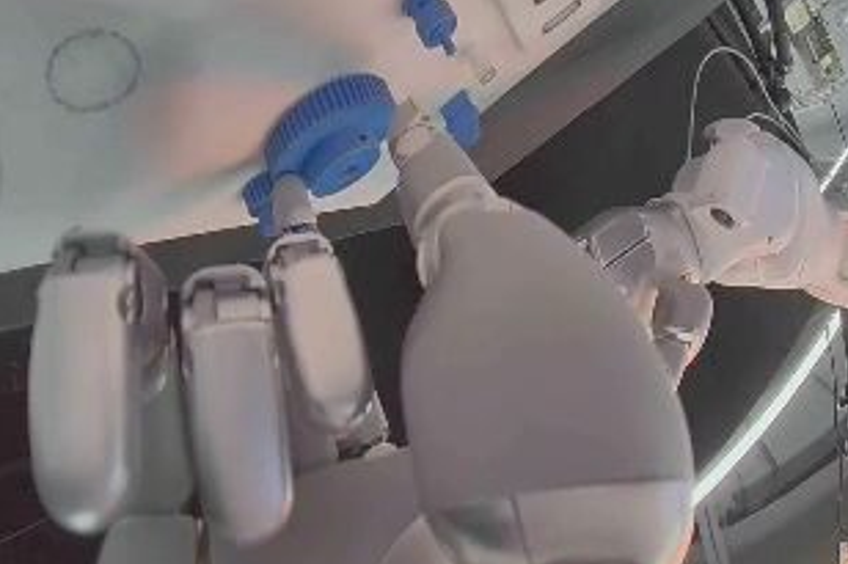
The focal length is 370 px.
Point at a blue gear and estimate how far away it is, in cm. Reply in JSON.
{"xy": [331, 138], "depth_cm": 14.3}
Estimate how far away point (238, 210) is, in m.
0.185
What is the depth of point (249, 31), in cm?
9.1
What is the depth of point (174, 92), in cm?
9.2
